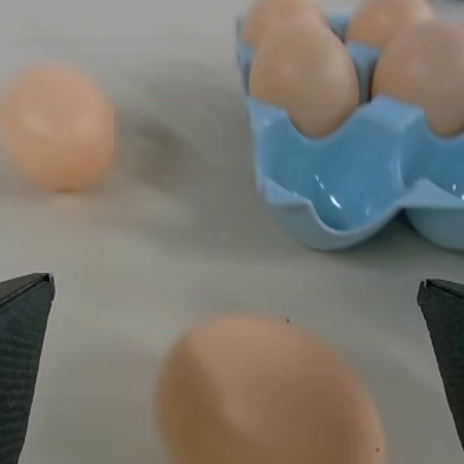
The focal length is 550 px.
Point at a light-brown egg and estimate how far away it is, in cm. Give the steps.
Location: (302, 72)
Edge pixels: (263, 41), (354, 109)
Size in the image = √((354 − 263)² + (109 − 41)²) = 114 px
True size ≈ 4.1 cm
Distance = focal length × true size / size in the image = 550 × 4.1 / 114 = 19.8 cm
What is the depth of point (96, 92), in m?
0.182
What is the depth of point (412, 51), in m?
0.192
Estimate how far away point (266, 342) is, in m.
0.110
